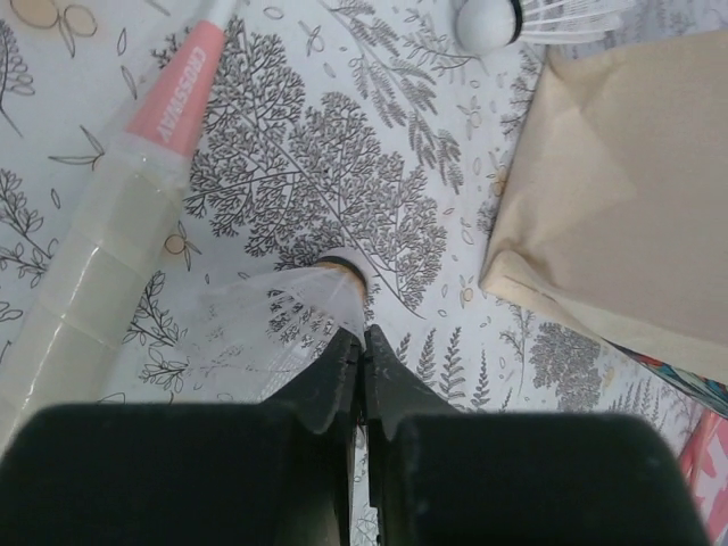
Nearer to camera: the spot at pixel 563,507, or the spot at pixel 39,355? -> spot at pixel 563,507
What's the z-distance of the spot at pixel 263,49 from the camera? [cm] -> 16
Check which of the spot at pixel 185,312 and the spot at pixel 29,89 is farther from the camera. -> spot at pixel 185,312
Depth of the spot at pixel 41,184 from the viewer? [cm] -> 13
Give the depth of the spot at pixel 183,90 relative to the camera. [cm] -> 13
Report the point-to-point distance between the spot at pixel 41,184 and the spot at pixel 183,90. [cm] -> 5
Tell me how far it is between the spot at pixel 29,89 and the spot at pixel 263,49. [cm] -> 8
